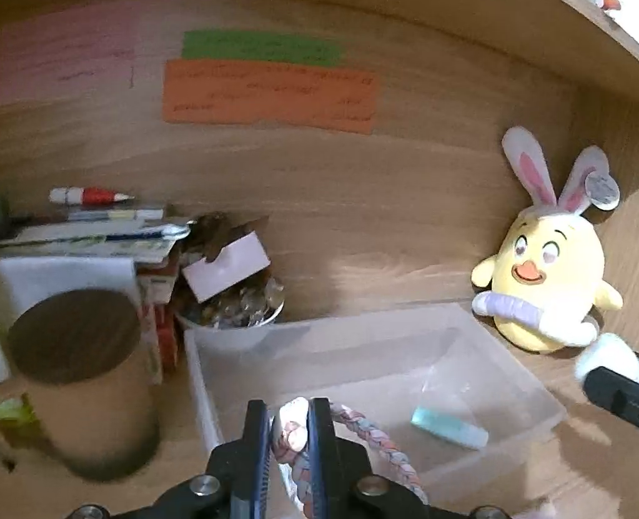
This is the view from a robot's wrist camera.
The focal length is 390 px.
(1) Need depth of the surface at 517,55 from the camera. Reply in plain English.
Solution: Maybe 37.7 centimetres.
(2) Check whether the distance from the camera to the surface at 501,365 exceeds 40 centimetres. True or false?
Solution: False.
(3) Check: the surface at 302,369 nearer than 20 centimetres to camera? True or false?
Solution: False.
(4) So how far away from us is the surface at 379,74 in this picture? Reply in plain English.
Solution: 36.5 centimetres from the camera.
